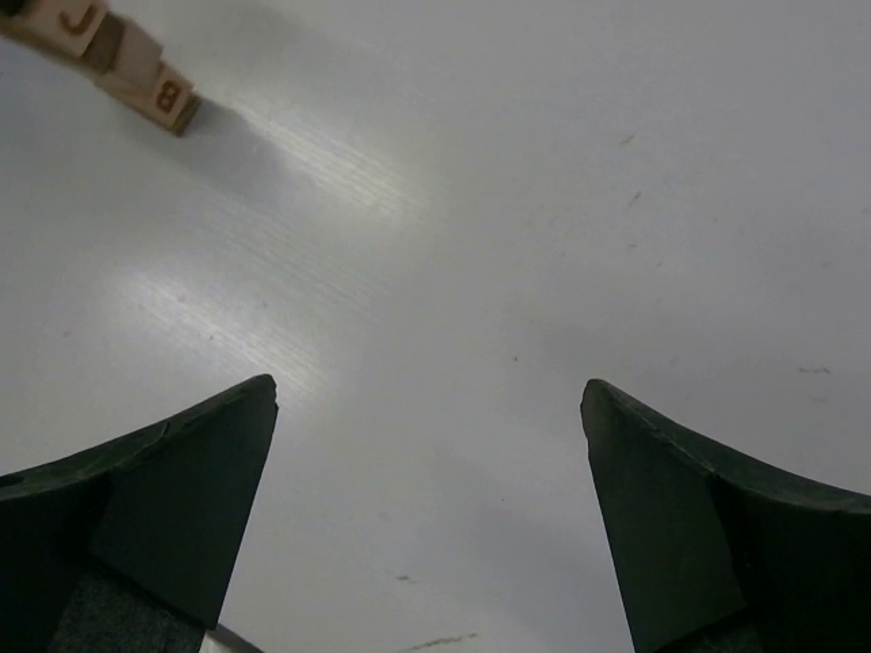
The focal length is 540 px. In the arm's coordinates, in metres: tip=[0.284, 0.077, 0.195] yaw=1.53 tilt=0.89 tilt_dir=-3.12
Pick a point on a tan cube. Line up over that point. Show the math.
Tan cube: pixel (64, 23)
Spot straight below the gripper: (462, 356)
Offset right in the picture ≈ -0.175 m
Offset up in the picture ≈ 0.154 m
Picture right, in the arm's axes = (cos(yaw), sin(yaw)) = (cos(1.53), sin(1.53)) = (0.041, 0.999)
Picture up, in the arm's axes = (-sin(yaw), cos(yaw)) = (-0.999, 0.041)
Move = offset right × picture right + offset up × picture up = -0.175 × (0.041, 0.999) + 0.154 × (-0.999, 0.041) = (-0.161, -0.169) m
Target = tip + move = (0.284, 0.077) + (-0.161, -0.169) = (0.123, -0.092) m
Length of the move = √((-0.161)² + (-0.169)²) = 0.233 m
Lined up already (within 0.02 m)? 0.233 ≥ 0.02, so no
